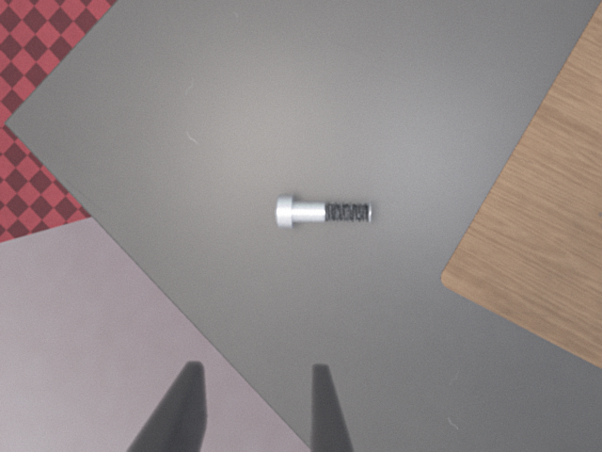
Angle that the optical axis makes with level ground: 80 deg
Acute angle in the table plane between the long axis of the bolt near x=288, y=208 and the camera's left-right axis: 0 deg
